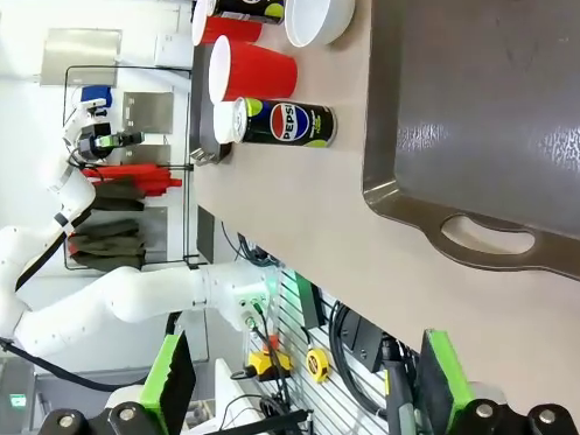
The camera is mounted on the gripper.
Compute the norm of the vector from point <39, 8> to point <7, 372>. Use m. Approximately 3.76 m
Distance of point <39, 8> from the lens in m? Approximately 3.12 m
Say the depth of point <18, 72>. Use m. Approximately 3.23 m
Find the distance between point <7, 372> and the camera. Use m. Approximately 3.72 m
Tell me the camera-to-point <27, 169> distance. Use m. Approximately 3.52 m
